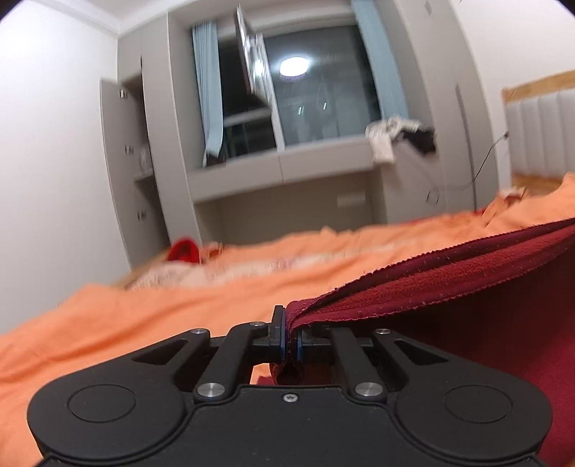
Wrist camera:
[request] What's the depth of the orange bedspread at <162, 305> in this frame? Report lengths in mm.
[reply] It's about 555 mm away.
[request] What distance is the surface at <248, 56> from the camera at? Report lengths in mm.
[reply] Somewhere near 1686 mm.
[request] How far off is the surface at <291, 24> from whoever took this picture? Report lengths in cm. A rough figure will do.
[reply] Its depth is about 196 cm.
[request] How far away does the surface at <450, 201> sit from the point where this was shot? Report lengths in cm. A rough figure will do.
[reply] 169 cm.
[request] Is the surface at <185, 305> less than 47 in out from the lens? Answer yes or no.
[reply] Yes
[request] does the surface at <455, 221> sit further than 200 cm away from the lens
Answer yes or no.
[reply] No
